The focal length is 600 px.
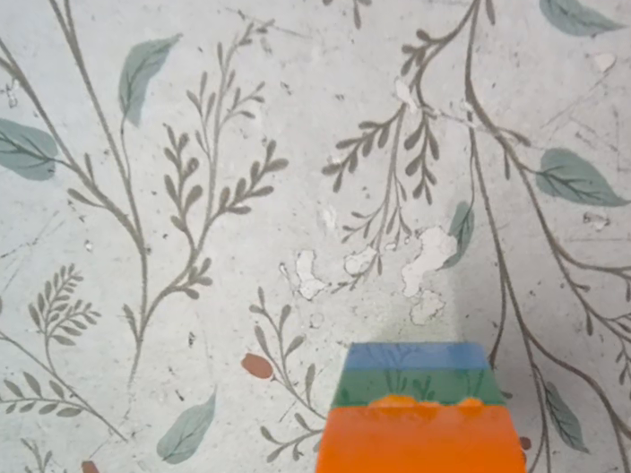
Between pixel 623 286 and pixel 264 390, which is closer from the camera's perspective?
pixel 623 286

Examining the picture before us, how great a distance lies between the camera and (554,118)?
0.612ft

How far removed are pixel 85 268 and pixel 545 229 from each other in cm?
15.1

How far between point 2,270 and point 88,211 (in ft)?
0.12

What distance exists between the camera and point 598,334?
7.48 inches

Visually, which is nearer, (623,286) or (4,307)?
(623,286)

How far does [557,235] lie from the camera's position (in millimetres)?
190

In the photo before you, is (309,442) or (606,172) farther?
(309,442)

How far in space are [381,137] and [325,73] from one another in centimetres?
2.4

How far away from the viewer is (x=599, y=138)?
185 millimetres

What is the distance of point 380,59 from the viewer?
19.3 cm

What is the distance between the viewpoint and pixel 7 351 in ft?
0.72

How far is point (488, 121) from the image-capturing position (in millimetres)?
190

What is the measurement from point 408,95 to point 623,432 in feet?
0.43

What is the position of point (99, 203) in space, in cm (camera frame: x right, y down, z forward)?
(-6.6, -0.8, 21.0)

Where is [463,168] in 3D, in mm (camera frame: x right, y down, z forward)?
(48, -20, 192)

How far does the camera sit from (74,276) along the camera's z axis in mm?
214

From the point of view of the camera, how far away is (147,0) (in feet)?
0.66

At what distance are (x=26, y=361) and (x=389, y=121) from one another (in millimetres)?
143

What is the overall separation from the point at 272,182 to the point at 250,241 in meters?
0.02

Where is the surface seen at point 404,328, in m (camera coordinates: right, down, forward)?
(0.031, 0.029, 0.200)
